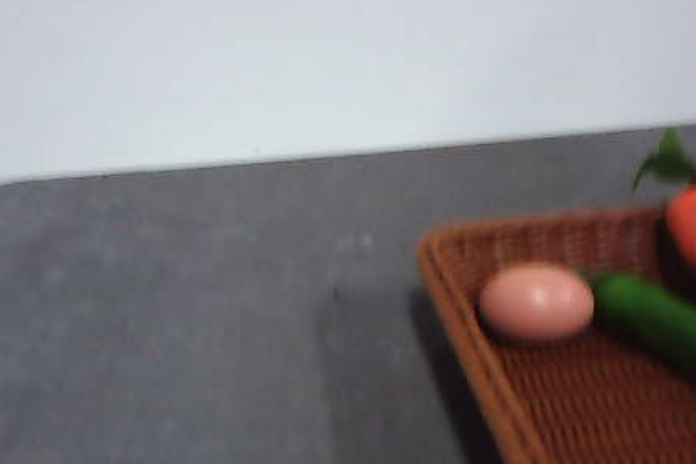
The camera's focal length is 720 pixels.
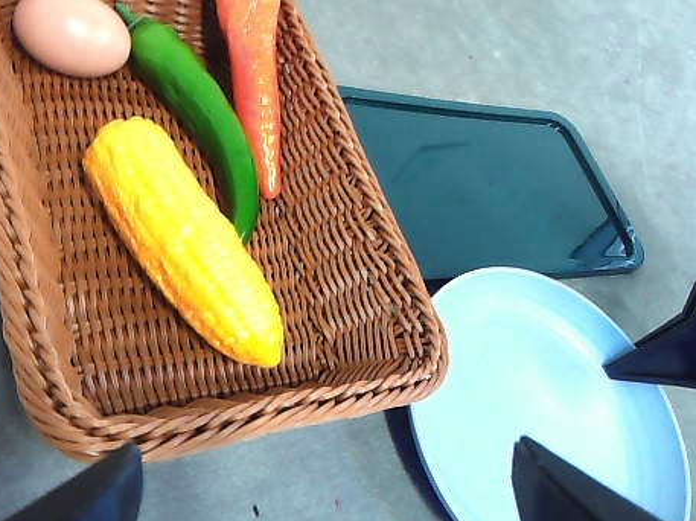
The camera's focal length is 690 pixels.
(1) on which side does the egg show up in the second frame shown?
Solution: Left.
